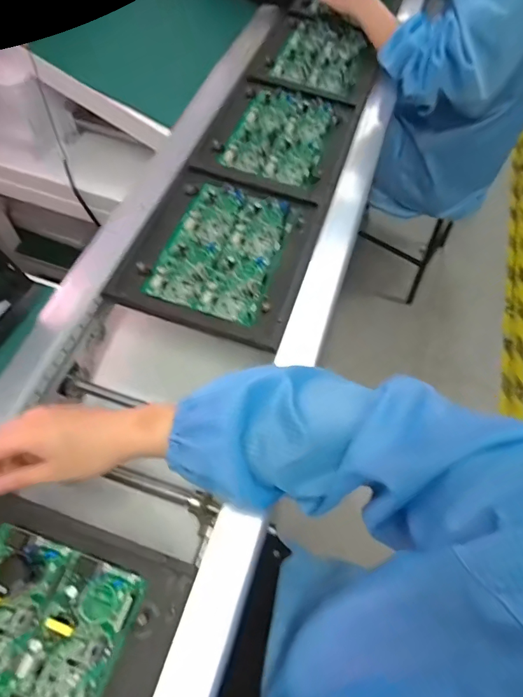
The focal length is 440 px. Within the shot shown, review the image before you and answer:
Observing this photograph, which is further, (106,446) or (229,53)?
(229,53)

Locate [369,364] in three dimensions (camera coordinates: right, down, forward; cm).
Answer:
(37.3, 5.6, 150.4)

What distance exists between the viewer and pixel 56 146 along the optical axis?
775 mm

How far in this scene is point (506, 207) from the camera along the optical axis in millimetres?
1688

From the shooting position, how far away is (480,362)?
139.6 centimetres

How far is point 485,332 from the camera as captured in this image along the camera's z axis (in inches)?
55.50

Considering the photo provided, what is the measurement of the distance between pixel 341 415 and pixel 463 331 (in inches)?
46.07

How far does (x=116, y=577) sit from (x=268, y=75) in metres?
0.85

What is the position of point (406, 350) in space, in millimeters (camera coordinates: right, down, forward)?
(491, 8, 1482)

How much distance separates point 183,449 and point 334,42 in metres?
0.89

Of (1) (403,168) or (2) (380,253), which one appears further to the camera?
(2) (380,253)

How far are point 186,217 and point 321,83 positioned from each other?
419 millimetres

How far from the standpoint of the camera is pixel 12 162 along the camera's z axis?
82.9 cm

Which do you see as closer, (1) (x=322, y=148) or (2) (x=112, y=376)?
(2) (x=112, y=376)

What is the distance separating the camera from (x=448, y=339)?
143.4 cm

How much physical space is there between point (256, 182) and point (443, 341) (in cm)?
101.0

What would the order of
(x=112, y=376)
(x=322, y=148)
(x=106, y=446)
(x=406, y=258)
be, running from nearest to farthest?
(x=106, y=446), (x=112, y=376), (x=322, y=148), (x=406, y=258)

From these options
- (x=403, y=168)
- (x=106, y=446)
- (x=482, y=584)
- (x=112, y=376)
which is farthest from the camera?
(x=403, y=168)

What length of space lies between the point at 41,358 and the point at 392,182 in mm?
987

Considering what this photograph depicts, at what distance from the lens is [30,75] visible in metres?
0.69

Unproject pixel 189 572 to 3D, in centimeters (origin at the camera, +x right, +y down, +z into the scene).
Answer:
(-6.7, 20.6, 40.3)

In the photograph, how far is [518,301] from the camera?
1.52 m

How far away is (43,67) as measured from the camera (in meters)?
0.69
